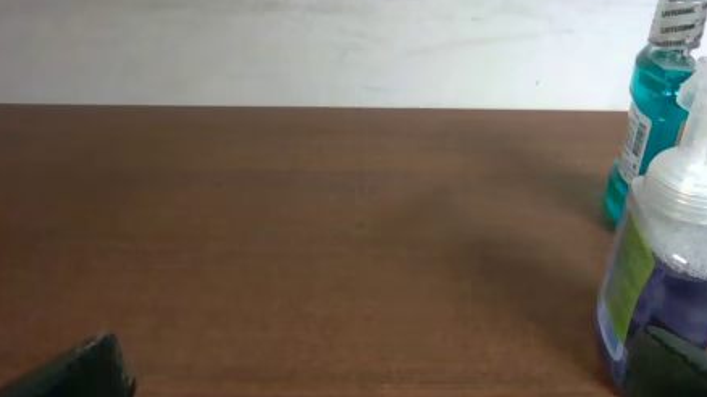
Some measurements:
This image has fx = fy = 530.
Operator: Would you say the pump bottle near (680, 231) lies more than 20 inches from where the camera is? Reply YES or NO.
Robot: NO
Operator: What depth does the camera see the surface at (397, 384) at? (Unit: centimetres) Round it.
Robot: About 30 centimetres
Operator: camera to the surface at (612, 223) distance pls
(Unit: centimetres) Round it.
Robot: About 41 centimetres
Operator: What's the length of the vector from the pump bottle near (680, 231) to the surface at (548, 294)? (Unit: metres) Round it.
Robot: About 0.13 metres
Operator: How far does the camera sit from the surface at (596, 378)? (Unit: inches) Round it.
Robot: About 11 inches
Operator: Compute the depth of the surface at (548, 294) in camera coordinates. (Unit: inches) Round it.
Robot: About 14 inches
